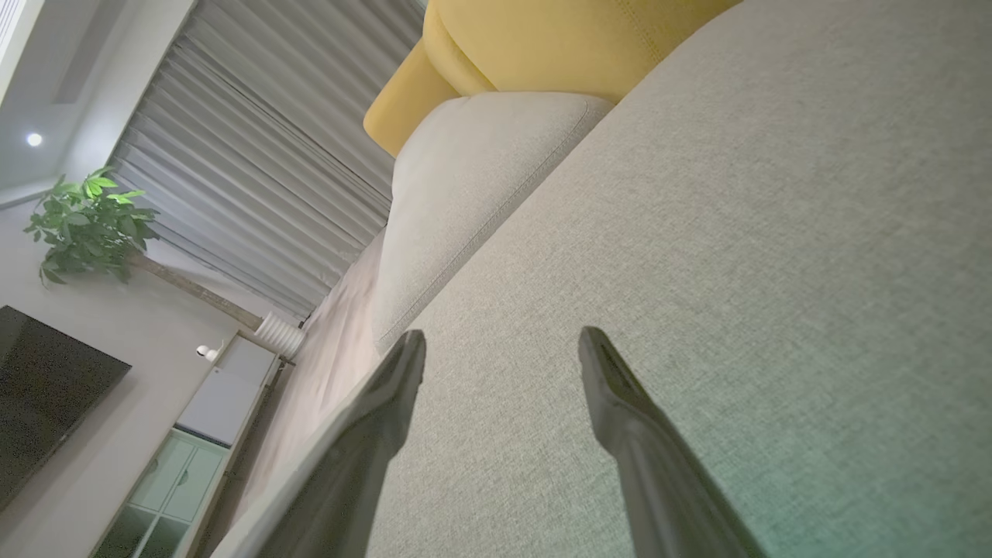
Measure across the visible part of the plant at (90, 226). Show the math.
Actual size ~ 70.1 cm
Edge pixels: (88, 174), (93, 273)
Size in the image = sqrt((93 - 88)**2 + (273 - 174)**2) = 99 px
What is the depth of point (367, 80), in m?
3.12
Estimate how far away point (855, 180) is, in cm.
15.1
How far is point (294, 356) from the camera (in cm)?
318.1
